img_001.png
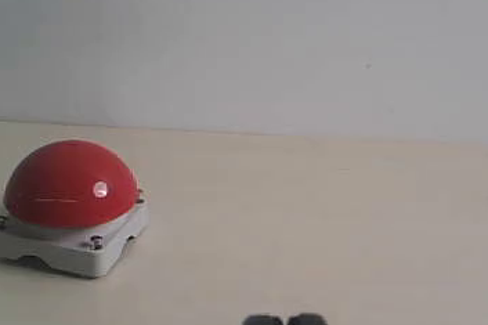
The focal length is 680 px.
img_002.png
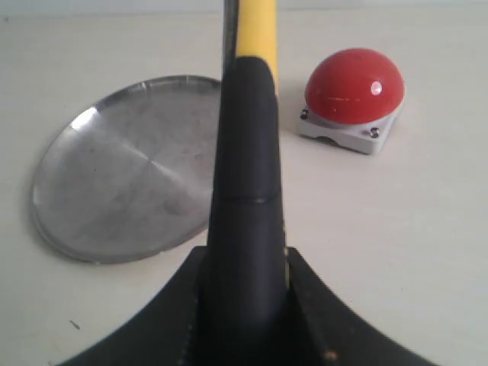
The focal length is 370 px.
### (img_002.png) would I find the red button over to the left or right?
right

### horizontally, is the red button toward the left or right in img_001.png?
left

